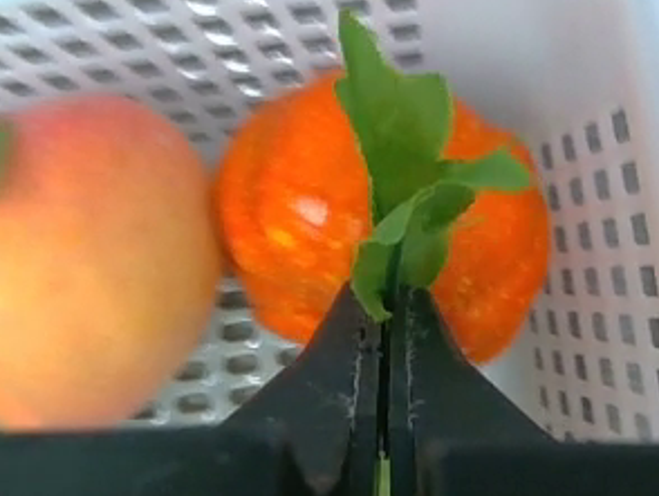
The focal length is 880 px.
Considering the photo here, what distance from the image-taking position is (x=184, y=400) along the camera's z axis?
0.27 meters

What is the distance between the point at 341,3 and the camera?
0.19 metres

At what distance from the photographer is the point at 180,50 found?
0.660 feet

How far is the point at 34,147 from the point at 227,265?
0.06 m

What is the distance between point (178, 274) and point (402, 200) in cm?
7.7

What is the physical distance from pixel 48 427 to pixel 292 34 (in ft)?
0.34

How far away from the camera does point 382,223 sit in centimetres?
12.9

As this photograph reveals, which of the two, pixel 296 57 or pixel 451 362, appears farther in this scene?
pixel 296 57

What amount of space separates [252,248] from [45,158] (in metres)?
0.05

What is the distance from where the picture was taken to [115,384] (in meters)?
0.19

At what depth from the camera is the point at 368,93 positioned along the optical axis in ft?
0.41

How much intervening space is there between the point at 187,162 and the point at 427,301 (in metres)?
0.08

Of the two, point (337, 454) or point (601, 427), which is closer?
point (337, 454)

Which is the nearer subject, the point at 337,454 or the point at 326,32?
the point at 337,454

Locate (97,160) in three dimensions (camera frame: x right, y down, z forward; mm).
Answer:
(-47, -18, 182)

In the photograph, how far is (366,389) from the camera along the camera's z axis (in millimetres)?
98

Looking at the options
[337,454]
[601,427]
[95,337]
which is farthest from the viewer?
[601,427]

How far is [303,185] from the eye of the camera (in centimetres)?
18.7

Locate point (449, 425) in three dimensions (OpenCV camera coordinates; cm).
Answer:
(1.2, 1.7, 8.7)

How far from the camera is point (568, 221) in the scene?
0.20 metres

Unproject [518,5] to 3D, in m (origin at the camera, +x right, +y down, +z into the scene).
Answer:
(0.040, -0.051, 0.179)

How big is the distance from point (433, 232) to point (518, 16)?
7.4 centimetres

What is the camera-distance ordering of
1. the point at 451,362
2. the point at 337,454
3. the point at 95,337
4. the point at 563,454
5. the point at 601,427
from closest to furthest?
the point at 563,454 < the point at 337,454 < the point at 451,362 < the point at 95,337 < the point at 601,427
